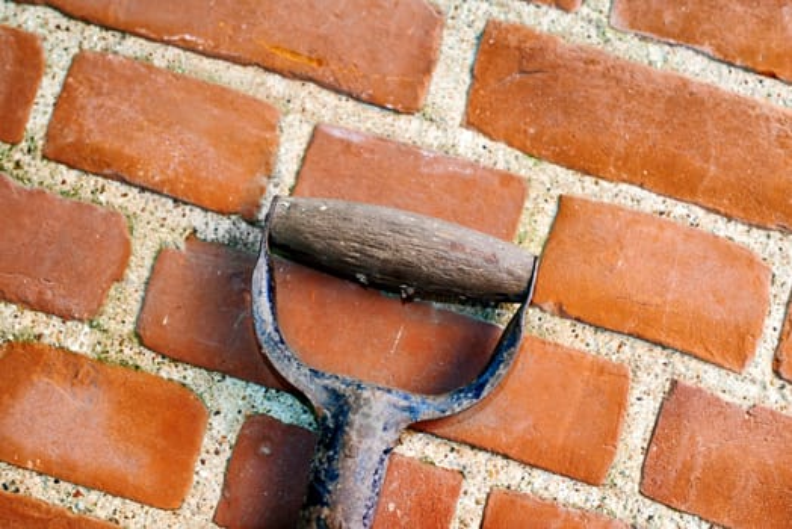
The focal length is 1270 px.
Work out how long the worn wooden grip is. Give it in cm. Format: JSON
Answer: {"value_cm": 11.2}
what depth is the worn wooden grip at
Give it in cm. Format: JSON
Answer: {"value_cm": 53.0}
